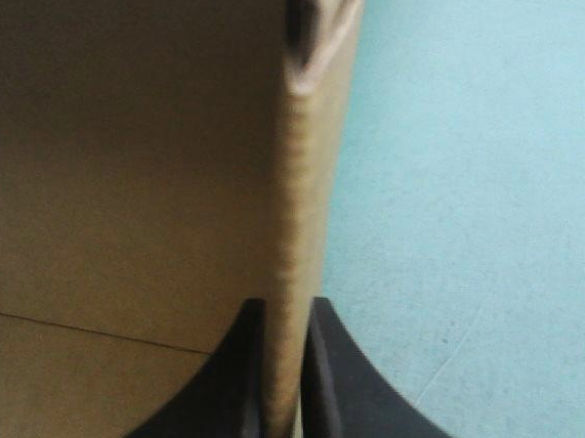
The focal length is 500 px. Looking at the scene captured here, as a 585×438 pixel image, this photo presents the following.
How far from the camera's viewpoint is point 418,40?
32.4cm

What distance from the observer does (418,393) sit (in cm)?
22.3

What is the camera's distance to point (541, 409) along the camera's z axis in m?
0.218

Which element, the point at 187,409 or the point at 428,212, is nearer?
the point at 187,409

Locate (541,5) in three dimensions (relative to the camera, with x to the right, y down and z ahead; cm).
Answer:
(16.2, -13.9, 33.2)

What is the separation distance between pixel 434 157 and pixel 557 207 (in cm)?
6.6

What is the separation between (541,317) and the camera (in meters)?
0.237

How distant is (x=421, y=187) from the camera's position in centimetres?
27.2

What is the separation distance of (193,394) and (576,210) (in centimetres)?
24.4

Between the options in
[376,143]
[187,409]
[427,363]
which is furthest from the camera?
[376,143]

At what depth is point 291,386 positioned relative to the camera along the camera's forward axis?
0.312 ft

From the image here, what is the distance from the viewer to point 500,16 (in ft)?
1.082

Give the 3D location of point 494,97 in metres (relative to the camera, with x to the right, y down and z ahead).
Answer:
(0.118, -0.071, 0.299)

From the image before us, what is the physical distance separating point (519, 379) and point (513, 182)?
0.102 meters

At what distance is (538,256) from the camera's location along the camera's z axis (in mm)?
251

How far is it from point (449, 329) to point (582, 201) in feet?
0.331

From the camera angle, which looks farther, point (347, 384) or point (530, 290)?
point (530, 290)

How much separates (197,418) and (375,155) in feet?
0.751

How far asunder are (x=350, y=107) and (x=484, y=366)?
15.8 cm

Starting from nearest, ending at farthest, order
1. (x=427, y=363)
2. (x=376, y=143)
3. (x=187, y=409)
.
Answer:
(x=187, y=409), (x=427, y=363), (x=376, y=143)

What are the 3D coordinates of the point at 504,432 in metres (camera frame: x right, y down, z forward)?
(0.087, 0.088, 0.215)

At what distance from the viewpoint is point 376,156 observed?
0.283 metres

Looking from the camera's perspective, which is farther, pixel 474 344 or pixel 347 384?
pixel 474 344
